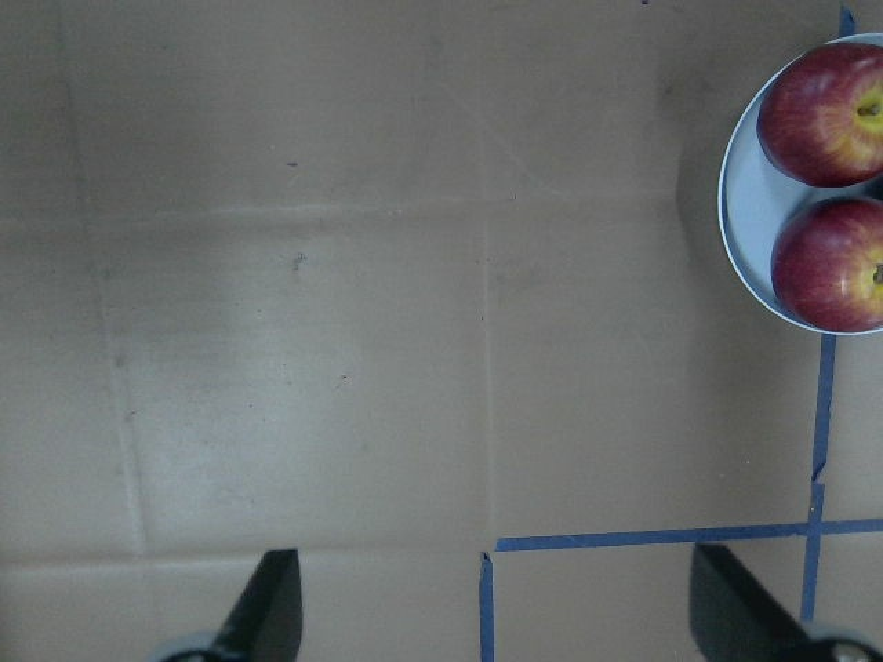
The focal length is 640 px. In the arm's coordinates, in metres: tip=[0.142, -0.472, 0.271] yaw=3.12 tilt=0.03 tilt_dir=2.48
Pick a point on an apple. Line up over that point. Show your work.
Apple: pixel (820, 117)
Going straight down, the gripper lands at: (457, 371)
Gap right in the picture: about 0.191 m
Gap up in the picture: about 0.144 m
Picture right, in the arm's axes = (cos(yaw), sin(yaw)) = (cos(3.12), sin(3.12)) = (-1.000, 0.022)
Picture up, in the arm's axes = (-sin(yaw), cos(yaw)) = (-0.022, -1.000)
Move = gap right * picture right + gap up * picture up = 0.191 * (-1.000, 0.022) + 0.144 * (-0.022, -1.000) = (-0.194, -0.140) m
Goal = tip + move = (0.142, -0.472) + (-0.194, -0.140) = (-0.052, -0.612) m
Length of the move = sqrt((-0.194)^2 + (-0.140)^2) = 0.239 m
Lined up before the move (within 0.02 m)? 0.239 >= 0.02, so no
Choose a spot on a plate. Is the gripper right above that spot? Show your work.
Plate: pixel (759, 199)
Going straight down, the gripper lands at: (457, 371)
Gap right in the picture: about 0.193 m
Gap up in the picture: about 0.108 m
Picture right, in the arm's axes = (cos(yaw), sin(yaw)) = (cos(3.12), sin(3.12)) = (-1.000, 0.022)
Picture up, in the arm's axes = (-sin(yaw), cos(yaw)) = (-0.022, -1.000)
Move = gap right * picture right + gap up * picture up = 0.193 * (-1.000, 0.022) + 0.108 * (-0.022, -1.000) = (-0.195, -0.104) m
Goal = tip + move = (0.142, -0.472) + (-0.195, -0.104) = (-0.053, -0.576) m
Length of the move = sqrt((-0.195)^2 + (-0.104)^2) = 0.221 m
Lined up (within 0.02 m)? 0.221 >= 0.02, so no
